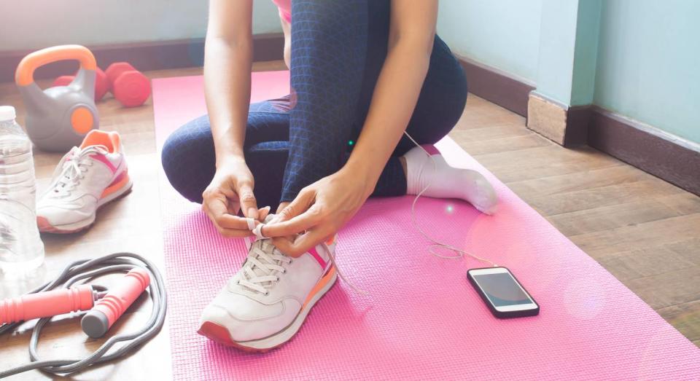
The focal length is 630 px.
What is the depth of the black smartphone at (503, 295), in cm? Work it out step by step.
Edges: (467, 270), (538, 313)
Real size across the line of sight ~ 13.4 cm
Size in the image = sqrt((538 - 467)**2 + (313 - 270)**2) = 83 px
Distance from the camera = focal length * real size / size in the image = 630 * 13.4 / 83 = 101.7 cm
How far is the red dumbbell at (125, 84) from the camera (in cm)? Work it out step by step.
Edges: (108, 84), (151, 84)
Real size across the line of sight ~ 15.6 cm
Size in the image = 151 - 108 = 43 px
Distance from the camera = focal length * real size / size in the image = 630 * 15.6 / 43 = 228.6 cm
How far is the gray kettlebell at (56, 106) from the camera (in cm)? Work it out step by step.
Edges: (58, 45), (57, 152)
Real size across the line of sight ~ 30.0 cm
Size in the image = sqrt((58 - 57)**2 + (152 - 45)**2) = 107 px
Distance from the camera = focal length * real size / size in the image = 630 * 30.0 / 107 = 176.6 cm
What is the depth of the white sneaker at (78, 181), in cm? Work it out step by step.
Edges: (37, 225), (122, 150)
Real size across the line of sight ~ 24.0 cm
Size in the image = sqrt((122 - 37)**2 + (225 - 150)**2) = 113 px
Distance from the camera = focal length * real size / size in the image = 630 * 24.0 / 113 = 133.8 cm
